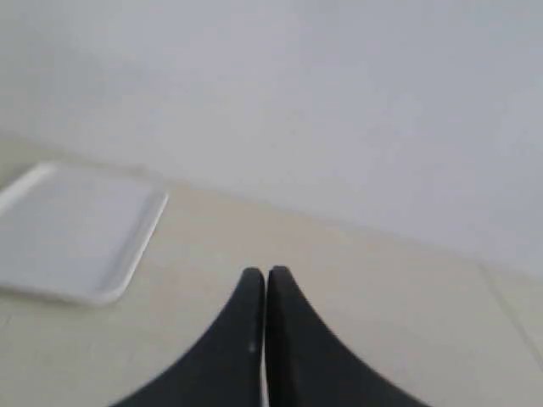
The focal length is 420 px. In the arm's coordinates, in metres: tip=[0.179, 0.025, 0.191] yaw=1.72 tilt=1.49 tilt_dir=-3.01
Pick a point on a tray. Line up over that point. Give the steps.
Tray: at (72, 230)
Going straight down, the gripper lands: below the picture
Error right in the picture ≈ -0.177 m
Error up in the picture ≈ 0.306 m
Picture right, in the arm's axes = (cos(yaw), sin(yaw)) = (cos(1.72), sin(1.72)) = (-0.149, 0.989)
Picture up, in the arm's axes = (-sin(yaw), cos(yaw)) = (-0.989, -0.149)
Move = error right × picture right + error up × picture up = -0.177 × (-0.149, 0.989) + 0.306 × (-0.989, -0.149) = (-0.276, -0.221) m
Target = tip + move = (0.179, 0.025) + (-0.276, -0.221) = (-0.097, -0.196) m
Distance to move = √((-0.276)² + (-0.221)²) = 0.354 m
Lined up to begin with (within 0.02 m)? 0.354 ≥ 0.02, so no
